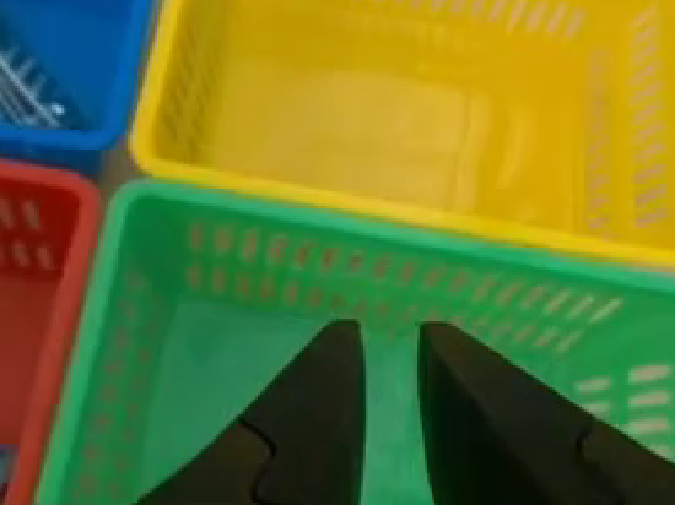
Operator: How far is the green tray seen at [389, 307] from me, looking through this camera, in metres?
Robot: about 0.225 m
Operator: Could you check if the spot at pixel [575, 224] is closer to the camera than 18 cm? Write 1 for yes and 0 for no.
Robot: 0
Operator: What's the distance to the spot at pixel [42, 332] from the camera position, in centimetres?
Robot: about 22.4 cm
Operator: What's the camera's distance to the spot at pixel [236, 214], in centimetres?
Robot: about 19.0 cm
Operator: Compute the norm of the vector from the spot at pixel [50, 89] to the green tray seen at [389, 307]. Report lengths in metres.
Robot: about 0.124 m
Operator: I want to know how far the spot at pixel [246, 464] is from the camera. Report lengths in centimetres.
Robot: about 6.7 cm
